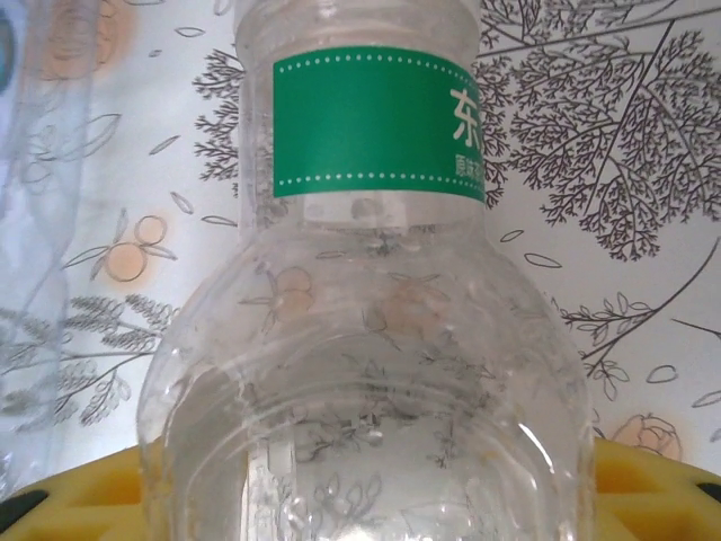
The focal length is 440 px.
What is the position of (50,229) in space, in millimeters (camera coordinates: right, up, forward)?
(-88, 11, 121)

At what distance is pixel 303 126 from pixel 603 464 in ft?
0.250

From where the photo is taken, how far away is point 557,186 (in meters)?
0.109

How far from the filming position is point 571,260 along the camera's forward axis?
0.353ft

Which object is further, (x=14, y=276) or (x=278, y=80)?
(x=14, y=276)

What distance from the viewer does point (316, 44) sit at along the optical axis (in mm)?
81

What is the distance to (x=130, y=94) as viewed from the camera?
121mm

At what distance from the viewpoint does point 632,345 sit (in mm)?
105

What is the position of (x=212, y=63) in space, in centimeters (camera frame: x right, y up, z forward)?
(-4.1, 5.6, 11.9)

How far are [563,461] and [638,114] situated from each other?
8.6 cm

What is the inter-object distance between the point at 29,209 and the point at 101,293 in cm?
3.3

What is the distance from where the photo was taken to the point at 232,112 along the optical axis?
4.64 inches

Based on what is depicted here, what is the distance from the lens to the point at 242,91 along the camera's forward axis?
0.117m

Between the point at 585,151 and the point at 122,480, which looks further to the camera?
the point at 585,151

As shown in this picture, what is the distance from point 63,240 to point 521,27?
0.135 meters

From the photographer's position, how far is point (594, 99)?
109 millimetres

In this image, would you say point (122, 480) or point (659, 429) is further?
point (659, 429)

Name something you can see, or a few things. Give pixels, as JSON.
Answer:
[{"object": "green-label bottle", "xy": [377, 338]}]
